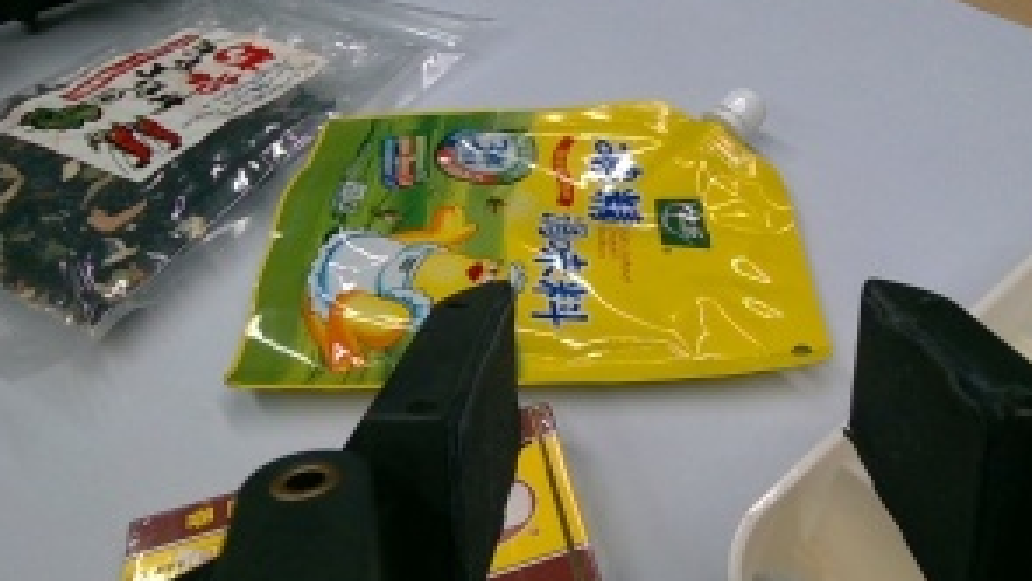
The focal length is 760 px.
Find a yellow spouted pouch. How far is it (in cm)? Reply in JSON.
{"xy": [610, 204], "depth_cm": 30.8}
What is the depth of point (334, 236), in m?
0.29
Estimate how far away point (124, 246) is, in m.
0.29
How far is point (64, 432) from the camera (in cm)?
25.8
